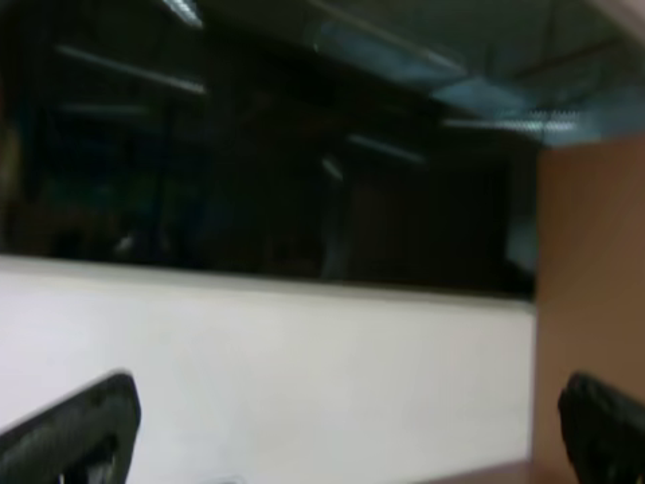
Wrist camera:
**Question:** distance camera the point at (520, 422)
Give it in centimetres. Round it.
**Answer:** Its depth is about 103 centimetres.

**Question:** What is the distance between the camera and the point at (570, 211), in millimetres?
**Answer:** 948 millimetres, roughly.

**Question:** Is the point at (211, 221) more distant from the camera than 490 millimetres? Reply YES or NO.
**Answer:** YES

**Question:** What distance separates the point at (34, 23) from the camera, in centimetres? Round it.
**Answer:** It's roughly 59 centimetres from the lens.

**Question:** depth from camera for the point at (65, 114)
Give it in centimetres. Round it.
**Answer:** Depth: 61 centimetres.

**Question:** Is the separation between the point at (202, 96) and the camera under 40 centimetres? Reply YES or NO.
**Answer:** NO

